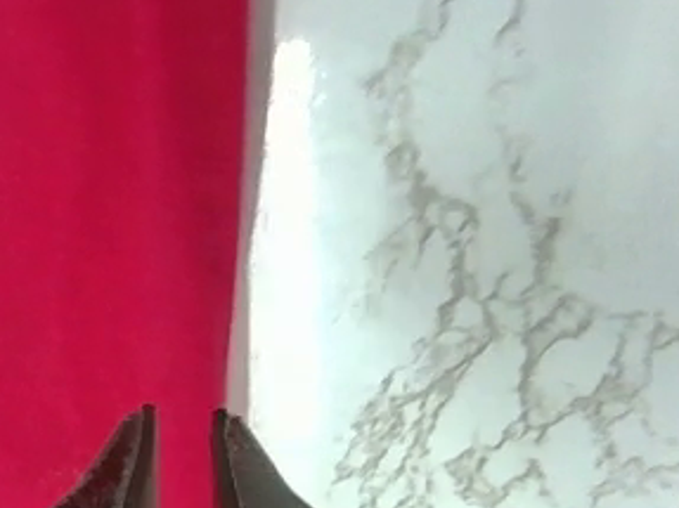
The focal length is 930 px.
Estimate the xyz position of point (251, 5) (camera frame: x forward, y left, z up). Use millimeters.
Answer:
(197, 19, 52)

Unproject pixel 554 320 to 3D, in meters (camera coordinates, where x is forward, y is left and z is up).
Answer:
(0.196, -0.043, -0.014)

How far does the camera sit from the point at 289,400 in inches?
8.50

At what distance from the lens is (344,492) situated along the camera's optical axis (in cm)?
21.8

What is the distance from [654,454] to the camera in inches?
7.76

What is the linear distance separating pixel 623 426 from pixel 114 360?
0.114 meters

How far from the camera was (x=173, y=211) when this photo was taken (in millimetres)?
207

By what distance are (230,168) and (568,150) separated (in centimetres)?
6.9

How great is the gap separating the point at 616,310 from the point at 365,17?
0.252ft

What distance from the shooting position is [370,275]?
20.4cm

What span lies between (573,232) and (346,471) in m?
0.074

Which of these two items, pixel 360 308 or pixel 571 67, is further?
pixel 360 308

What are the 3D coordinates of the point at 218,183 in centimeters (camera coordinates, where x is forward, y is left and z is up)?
(20.3, 2.7, 1.5)

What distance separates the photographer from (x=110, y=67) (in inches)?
8.05

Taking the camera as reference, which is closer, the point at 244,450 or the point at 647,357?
the point at 244,450

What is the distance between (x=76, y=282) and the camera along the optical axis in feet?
0.715

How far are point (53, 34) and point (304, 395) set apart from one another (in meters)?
0.101

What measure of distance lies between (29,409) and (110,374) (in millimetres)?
28

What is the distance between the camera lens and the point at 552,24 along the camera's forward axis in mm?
184

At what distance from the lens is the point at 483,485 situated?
208mm

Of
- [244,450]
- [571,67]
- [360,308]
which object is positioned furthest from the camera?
[360,308]

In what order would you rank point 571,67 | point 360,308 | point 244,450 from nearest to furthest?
point 244,450, point 571,67, point 360,308
